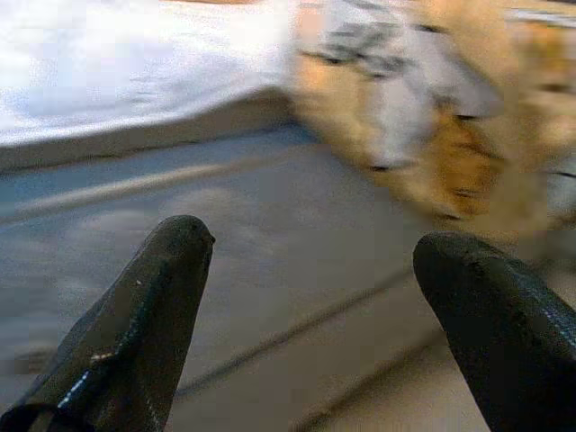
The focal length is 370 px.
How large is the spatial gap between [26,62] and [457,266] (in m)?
0.305

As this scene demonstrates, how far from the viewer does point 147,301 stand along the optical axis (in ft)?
0.209

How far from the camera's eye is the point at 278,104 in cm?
32.8

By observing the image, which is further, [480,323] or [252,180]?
[252,180]

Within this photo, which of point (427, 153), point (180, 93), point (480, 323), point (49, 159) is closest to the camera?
point (480, 323)

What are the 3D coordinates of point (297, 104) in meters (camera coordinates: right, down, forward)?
(0.009, -0.100, 0.336)

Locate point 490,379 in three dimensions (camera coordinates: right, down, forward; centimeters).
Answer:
(4.1, 3.4, 7.4)

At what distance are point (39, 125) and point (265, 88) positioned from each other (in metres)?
0.172

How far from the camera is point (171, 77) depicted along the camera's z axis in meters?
0.292

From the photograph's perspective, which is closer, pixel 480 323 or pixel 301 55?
pixel 480 323

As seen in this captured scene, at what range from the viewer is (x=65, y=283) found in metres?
0.278

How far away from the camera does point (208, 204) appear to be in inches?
12.92

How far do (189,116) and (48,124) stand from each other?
9.6cm

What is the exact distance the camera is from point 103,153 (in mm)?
261

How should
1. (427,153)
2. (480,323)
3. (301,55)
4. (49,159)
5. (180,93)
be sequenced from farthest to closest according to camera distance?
(427,153), (301,55), (180,93), (49,159), (480,323)

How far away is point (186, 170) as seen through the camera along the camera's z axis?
1.002 ft

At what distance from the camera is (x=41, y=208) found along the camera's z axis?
0.250 meters

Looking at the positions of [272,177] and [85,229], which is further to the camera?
[272,177]

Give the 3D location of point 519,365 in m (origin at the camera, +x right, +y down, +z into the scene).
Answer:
(0.041, 0.027, 0.065)

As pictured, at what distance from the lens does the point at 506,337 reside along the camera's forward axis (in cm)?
6.7

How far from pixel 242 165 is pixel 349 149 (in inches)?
4.46

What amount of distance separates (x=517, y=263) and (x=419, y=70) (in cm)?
39.7
